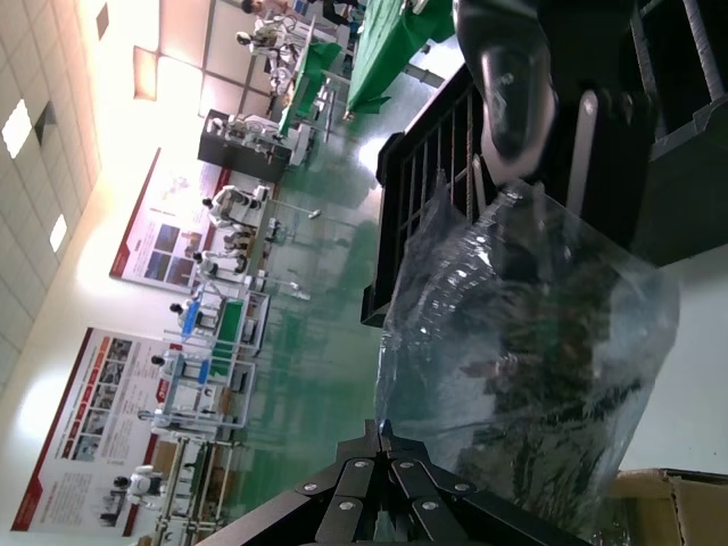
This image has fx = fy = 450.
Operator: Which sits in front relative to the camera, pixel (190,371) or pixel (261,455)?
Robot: pixel (261,455)
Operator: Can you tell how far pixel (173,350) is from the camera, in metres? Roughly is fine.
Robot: 6.7
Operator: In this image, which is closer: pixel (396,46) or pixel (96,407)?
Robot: pixel (396,46)
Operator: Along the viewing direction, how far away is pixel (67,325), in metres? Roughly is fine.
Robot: 7.0
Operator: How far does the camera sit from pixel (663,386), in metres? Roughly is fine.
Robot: 0.4
